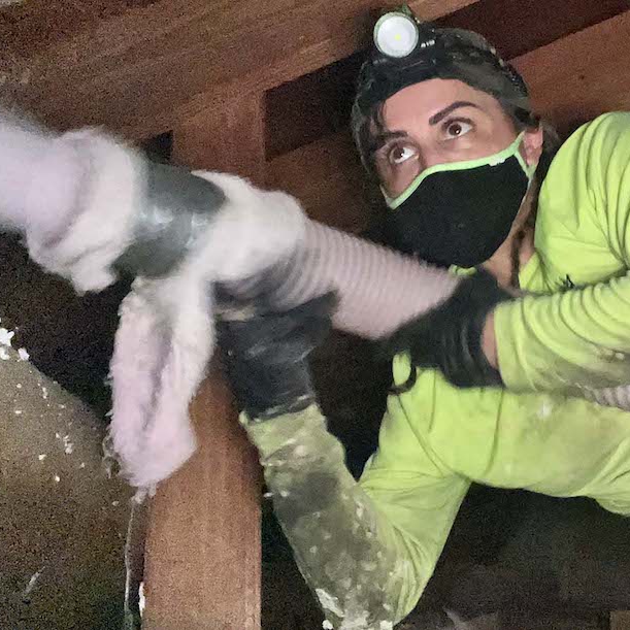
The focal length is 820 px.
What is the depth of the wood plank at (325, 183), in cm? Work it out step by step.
Edge pixels: (309, 143), (357, 233)
Real size ~ 17.1 cm
Apparent size = sqrt((357 - 309)**2 + (233 - 143)**2) = 102 px
Distance from the camera = focal length * real size / apparent size = 820 * 17.1 / 102 = 137.5 cm
